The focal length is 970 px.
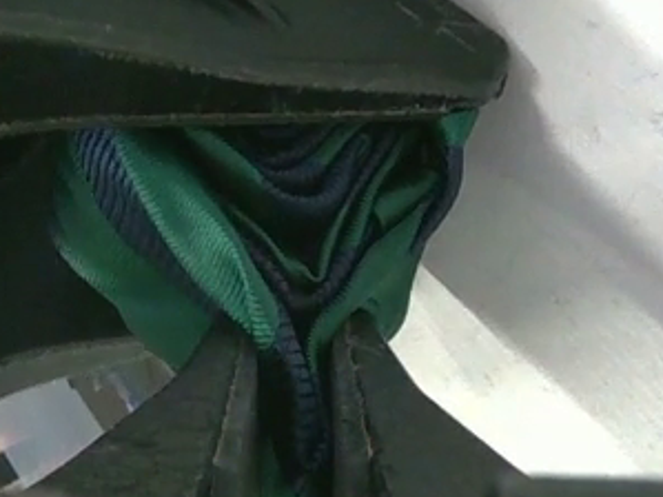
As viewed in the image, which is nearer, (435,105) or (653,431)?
(435,105)

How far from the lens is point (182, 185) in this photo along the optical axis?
0.126 meters

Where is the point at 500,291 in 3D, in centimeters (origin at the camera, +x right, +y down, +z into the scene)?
(3.1, 0.8, 17.6)

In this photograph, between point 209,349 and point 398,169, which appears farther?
point 398,169

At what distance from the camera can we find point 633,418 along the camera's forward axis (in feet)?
0.535

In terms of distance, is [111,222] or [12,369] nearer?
[111,222]

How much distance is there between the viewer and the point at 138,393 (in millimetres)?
401

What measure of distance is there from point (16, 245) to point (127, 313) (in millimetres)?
45

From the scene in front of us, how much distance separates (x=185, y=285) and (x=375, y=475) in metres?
0.059

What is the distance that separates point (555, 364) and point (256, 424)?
0.075 m

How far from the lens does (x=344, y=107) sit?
0.432 ft

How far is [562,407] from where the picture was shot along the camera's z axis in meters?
0.177

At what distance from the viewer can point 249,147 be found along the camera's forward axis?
13.2cm

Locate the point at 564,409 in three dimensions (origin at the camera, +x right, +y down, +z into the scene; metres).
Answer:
(0.042, 0.029, 0.177)

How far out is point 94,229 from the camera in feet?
0.470

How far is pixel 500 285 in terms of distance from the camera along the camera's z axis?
0.176 meters

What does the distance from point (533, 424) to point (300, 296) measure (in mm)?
80

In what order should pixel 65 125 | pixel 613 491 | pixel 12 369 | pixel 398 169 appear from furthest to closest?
1. pixel 12 369
2. pixel 398 169
3. pixel 65 125
4. pixel 613 491

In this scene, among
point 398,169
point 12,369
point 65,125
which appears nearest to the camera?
point 65,125

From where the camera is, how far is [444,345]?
0.654 feet

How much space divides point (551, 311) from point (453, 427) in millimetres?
77

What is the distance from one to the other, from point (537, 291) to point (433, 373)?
0.155ft

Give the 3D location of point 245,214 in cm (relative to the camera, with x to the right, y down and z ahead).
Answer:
(-1.2, -0.5, 12.9)
